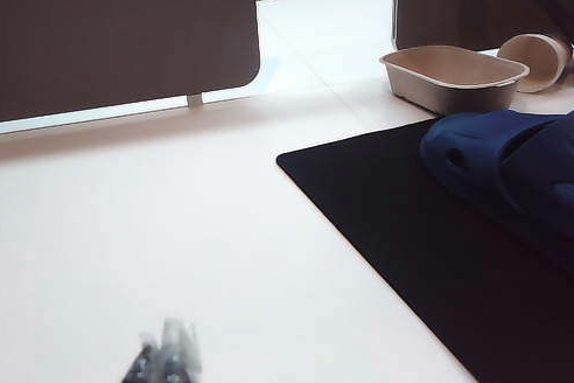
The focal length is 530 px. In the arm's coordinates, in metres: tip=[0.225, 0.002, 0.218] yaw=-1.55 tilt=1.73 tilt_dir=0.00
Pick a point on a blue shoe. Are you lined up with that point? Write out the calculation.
Blue shoe: at (512, 166)
Spot straight below the gripper: below the image
Offset right in the image ≈ 0.222 m
Offset up in the image ≈ 0.304 m
Image right, in the arm's axes = (cos(yaw), sin(yaw)) = (cos(-1.55), sin(-1.55)) = (0.021, -1.000)
Image up, in the arm's axes = (-sin(yaw), cos(yaw)) = (1.000, 0.021)
Move = offset right · image right + offset up · image up = 0.222 · (0.021, -1.000) + 0.304 · (1.000, 0.021) = (0.309, -0.216) m
New position = tip + move = (0.225, 0.002) + (0.309, -0.216) = (0.534, -0.214) m
Distance to move = √(0.309² + (-0.216)²) = 0.377 m
Lined up (within 0.02 m)? 0.377 ≥ 0.02, so no
